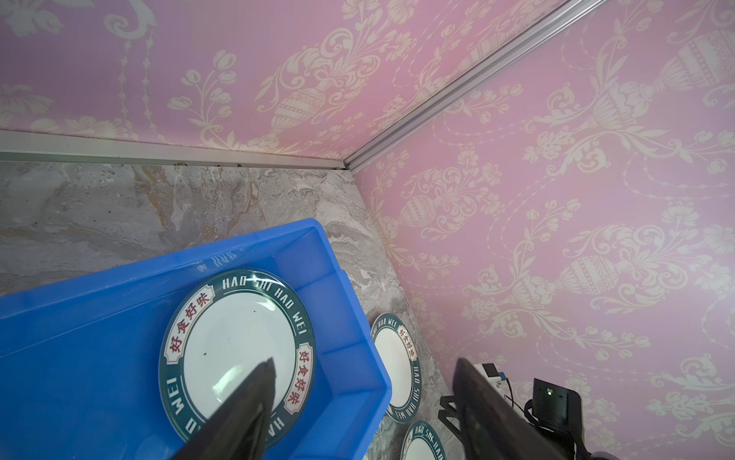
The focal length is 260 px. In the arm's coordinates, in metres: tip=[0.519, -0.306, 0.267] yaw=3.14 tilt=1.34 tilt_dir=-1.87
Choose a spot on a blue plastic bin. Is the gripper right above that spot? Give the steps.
Blue plastic bin: at (82, 329)
Spot straight below the gripper: (130, 430)
Offset right in the image ≈ -0.062 m
Offset up in the image ≈ 0.057 m
Image right, in the arm's axes = (cos(yaw), sin(yaw)) = (cos(3.14), sin(3.14)) = (-1.000, 0.002)
Image up, in the arm's axes = (-sin(yaw), cos(yaw)) = (-0.002, -1.000)
Move = offset right · image right + offset up · image up = -0.062 · (-1.000, 0.002) + 0.057 · (-0.002, -1.000) = (0.062, -0.057) m
Target = tip + move = (0.519, -0.306) + (0.062, -0.057) = (0.581, -0.363) m
Distance to move = √(0.062² + (-0.057)²) = 0.084 m
Lined up (within 0.02 m)? 0.084 ≥ 0.02, so no
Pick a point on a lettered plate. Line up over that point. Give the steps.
Lettered plate: at (241, 321)
Spot straight below the gripper: (130, 430)
Offset right in the image ≈ 0.058 m
Offset up in the image ≈ 0.098 m
Image right, in the arm's axes = (cos(yaw), sin(yaw)) = (cos(3.14), sin(3.14)) = (-1.000, 0.002)
Image up, in the arm's axes = (-sin(yaw), cos(yaw)) = (-0.002, -1.000)
Move = offset right · image right + offset up · image up = 0.058 · (-1.000, 0.002) + 0.098 · (-0.002, -1.000) = (-0.058, -0.098) m
Target = tip + move = (0.519, -0.306) + (-0.058, -0.098) = (0.461, -0.404) m
Distance to move = √((-0.058)² + (-0.098)²) = 0.114 m
Already lined up (within 0.02 m)? 0.114 ≥ 0.02, so no
